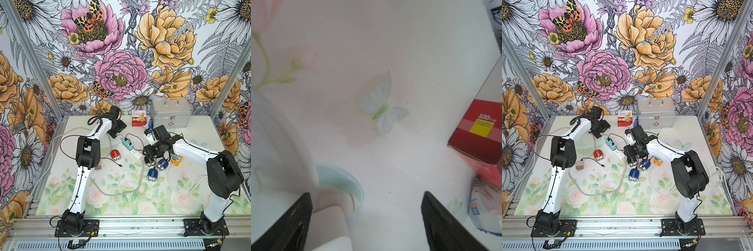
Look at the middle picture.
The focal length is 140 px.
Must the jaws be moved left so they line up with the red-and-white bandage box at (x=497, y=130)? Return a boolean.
False
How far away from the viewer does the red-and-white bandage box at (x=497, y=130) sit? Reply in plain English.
Depth: 12.9cm.
